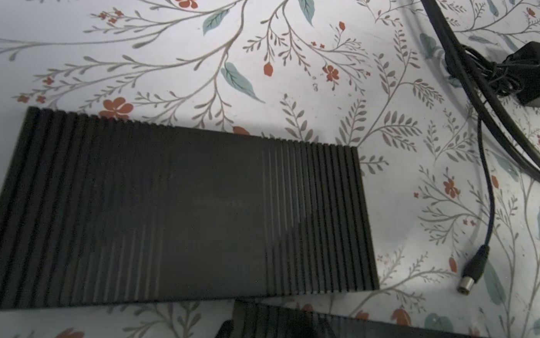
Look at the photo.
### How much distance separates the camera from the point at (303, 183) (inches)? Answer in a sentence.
The range from the camera to the point at (303, 183) is 4.7 in.

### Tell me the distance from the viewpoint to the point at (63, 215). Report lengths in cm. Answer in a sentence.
The range from the camera to the point at (63, 215) is 8.8 cm.

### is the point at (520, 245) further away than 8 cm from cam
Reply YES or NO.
YES

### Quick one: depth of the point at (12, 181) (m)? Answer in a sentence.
Seen from the camera, the point at (12, 181) lies at a depth of 0.087 m.

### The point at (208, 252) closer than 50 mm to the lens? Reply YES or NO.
NO

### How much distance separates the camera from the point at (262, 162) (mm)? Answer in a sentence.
The point at (262, 162) sits 117 mm from the camera.

